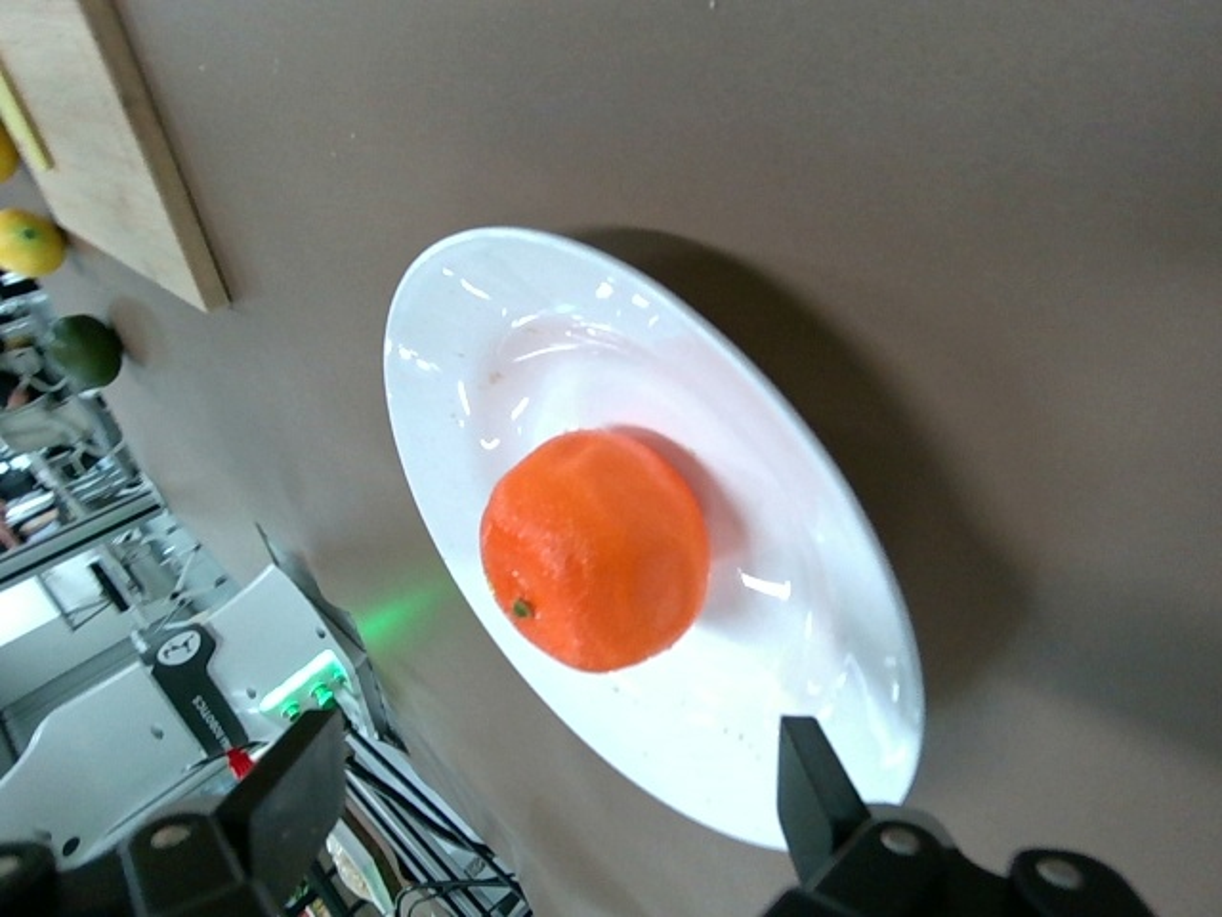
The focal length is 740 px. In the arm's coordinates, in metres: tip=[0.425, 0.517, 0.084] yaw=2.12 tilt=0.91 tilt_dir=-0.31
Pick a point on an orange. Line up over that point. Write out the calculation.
Orange: pixel (592, 526)
Going straight down, the gripper lands at: (775, 541)
Error right in the picture ≈ -0.035 m
Error up in the picture ≈ 0.011 m
Picture right, in the arm's axes = (cos(yaw), sin(yaw)) = (cos(2.12), sin(2.12)) = (-0.522, 0.853)
Picture up, in the arm's axes = (-sin(yaw), cos(yaw)) = (-0.853, -0.522)
Move = error right * picture right + error up * picture up = -0.035 * (-0.522, 0.853) + 0.011 * (-0.853, -0.522) = (0.009, -0.036) m
Target = tip + move = (0.425, 0.517) + (0.009, -0.036) = (0.434, 0.481) m
Length of the move = sqrt(0.009^2 + (-0.036)^2) = 0.037 m
Lined up before the move (within 0.02 m)? 0.037 >= 0.02, so no
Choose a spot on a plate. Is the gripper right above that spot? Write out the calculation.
Plate: pixel (524, 339)
Going straight down, the gripper lands at: (775, 541)
Error right in the picture ≈ -0.090 m
Error up in the picture ≈ 0.036 m
Picture right, in the arm's axes = (cos(yaw), sin(yaw)) = (cos(2.12), sin(2.12)) = (-0.522, 0.853)
Picture up, in the arm's axes = (-sin(yaw), cos(yaw)) = (-0.853, -0.522)
Move = error right * picture right + error up * picture up = -0.090 * (-0.522, 0.853) + 0.036 * (-0.853, -0.522) = (0.016, -0.096) m
Target = tip + move = (0.425, 0.517) + (0.016, -0.096) = (0.441, 0.421) m
Length of the move = sqrt(0.016^2 + (-0.096)^2) = 0.097 m
Lined up (within 0.02 m)? 0.097 >= 0.02, so no
